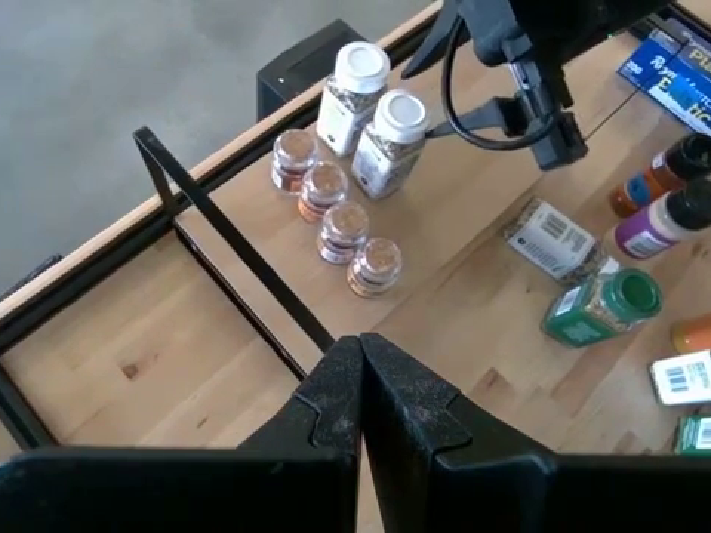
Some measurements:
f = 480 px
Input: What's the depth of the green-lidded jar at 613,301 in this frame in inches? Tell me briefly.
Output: Roughly 15.6 inches from the viewpoint.
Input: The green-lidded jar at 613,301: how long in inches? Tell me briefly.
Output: Approximately 4.3 inches.
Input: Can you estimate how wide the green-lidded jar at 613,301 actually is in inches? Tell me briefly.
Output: 2.0 inches wide.
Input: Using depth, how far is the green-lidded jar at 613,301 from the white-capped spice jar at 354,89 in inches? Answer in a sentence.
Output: My estimate is 11.0 inches.
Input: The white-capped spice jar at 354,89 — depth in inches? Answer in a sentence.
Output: I'd estimate 15.7 inches.
